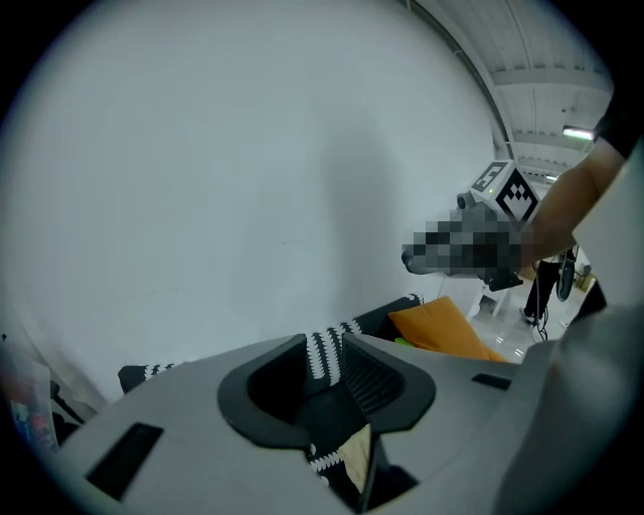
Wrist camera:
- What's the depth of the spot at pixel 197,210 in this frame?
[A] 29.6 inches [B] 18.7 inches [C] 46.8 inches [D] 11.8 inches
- [D]
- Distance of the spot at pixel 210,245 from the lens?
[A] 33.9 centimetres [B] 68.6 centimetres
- [A]
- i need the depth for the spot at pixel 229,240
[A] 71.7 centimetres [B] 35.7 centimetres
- [B]
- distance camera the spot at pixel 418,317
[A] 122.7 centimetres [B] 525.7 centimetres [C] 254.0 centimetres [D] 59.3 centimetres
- [D]
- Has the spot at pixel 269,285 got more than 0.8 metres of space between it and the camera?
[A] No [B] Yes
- [A]
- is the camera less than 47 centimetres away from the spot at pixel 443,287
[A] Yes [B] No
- [B]
